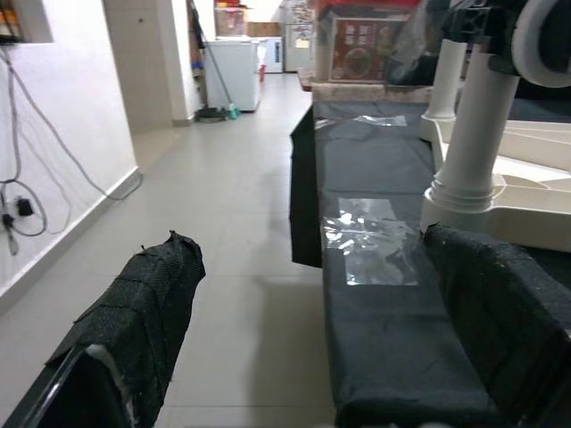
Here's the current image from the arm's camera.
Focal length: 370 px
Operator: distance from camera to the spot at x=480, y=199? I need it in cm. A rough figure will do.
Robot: Roughly 28 centimeters from the viewpoint.
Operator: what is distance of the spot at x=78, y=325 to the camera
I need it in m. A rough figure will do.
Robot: It's roughly 0.06 meters from the lens.
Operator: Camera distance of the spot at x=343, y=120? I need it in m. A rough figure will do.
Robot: It's about 0.70 meters away.
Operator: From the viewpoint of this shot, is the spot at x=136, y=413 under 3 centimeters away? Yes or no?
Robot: no
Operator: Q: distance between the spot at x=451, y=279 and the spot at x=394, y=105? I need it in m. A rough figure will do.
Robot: The distance is about 0.83 meters.
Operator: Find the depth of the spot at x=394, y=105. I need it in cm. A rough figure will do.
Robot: Close to 84 centimeters.
